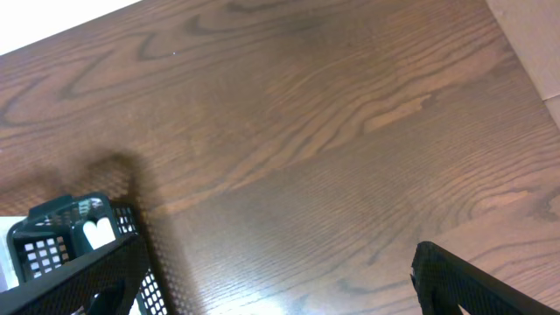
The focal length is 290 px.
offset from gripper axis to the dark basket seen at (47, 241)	31.1 cm left, 19.0 cm down
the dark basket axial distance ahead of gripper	22.3 cm
